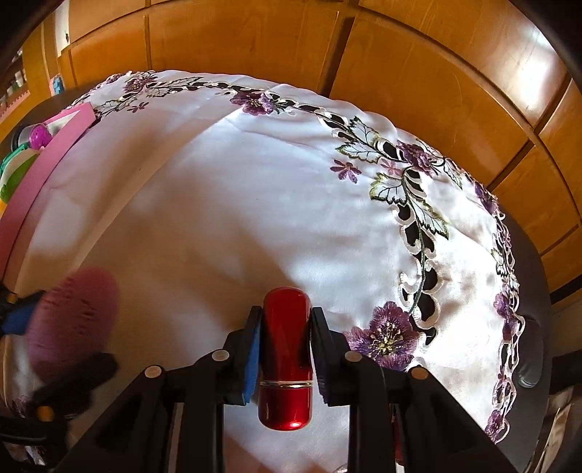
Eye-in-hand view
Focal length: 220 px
Can you tell how far the surface at (420, 360) is from the camera?
Answer: ~121 mm
Estimate the distance that separates the glossy red tube near (286, 357) and the surface at (146, 308).
Answer: ~83 mm
Give the 3D distance separating the surface at (368, 378) and the surface at (420, 360).
Answer: ~90 mm
Which one is closer up, the surface at (368, 378) or the glossy red tube near (286, 357)?
Answer: The surface at (368, 378)
Estimate the camera's range to the surface at (146, 308).
Answer: ~108 mm
In this image, which is closer: the surface at (447, 337) or the surface at (123, 301)?
Answer: The surface at (123, 301)
what is distance of the surface at (290, 156) to the camera
Answer: ~182 mm
